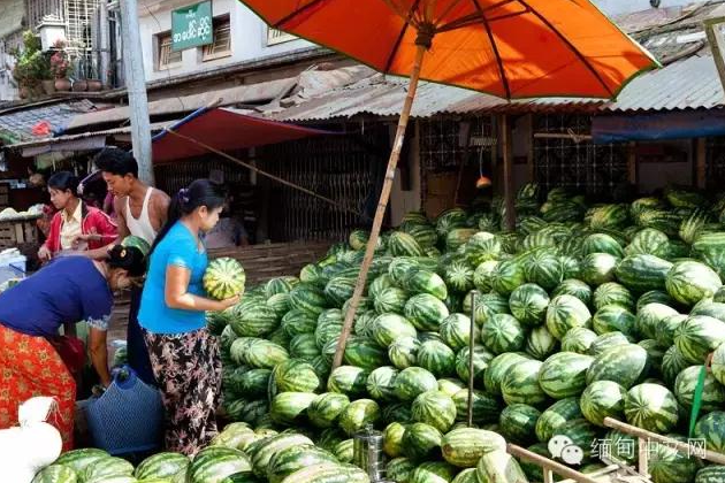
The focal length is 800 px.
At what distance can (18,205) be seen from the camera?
15.6 metres

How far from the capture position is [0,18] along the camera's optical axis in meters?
22.2

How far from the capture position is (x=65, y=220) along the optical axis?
272 inches

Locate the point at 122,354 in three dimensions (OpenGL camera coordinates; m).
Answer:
(-1.84, -0.87, -6.16)

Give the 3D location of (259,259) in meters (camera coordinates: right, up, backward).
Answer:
(-0.99, -0.17, -7.67)

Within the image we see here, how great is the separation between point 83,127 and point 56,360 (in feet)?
29.4

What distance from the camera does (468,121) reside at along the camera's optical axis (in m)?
8.19

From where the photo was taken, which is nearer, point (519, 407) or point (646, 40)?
point (519, 407)

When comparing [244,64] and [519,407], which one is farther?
[244,64]

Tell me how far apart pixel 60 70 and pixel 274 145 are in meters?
8.15

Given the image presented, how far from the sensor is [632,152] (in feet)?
23.3

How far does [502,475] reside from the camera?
3.53 metres

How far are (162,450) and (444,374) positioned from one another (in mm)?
1822

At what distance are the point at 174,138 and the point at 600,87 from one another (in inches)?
162

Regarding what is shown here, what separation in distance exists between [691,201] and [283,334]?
3060 millimetres

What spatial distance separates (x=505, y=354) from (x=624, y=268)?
0.95 metres

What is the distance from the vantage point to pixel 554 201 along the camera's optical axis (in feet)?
21.5

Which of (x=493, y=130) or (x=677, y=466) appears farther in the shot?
(x=493, y=130)

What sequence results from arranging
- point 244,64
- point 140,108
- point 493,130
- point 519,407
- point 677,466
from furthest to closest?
point 244,64
point 493,130
point 140,108
point 519,407
point 677,466

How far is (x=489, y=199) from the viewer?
770cm

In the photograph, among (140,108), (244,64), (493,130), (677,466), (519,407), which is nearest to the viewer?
(677,466)

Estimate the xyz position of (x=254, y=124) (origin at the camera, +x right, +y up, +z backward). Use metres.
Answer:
(-0.97, 1.06, -7.24)

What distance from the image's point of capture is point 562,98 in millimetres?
6045
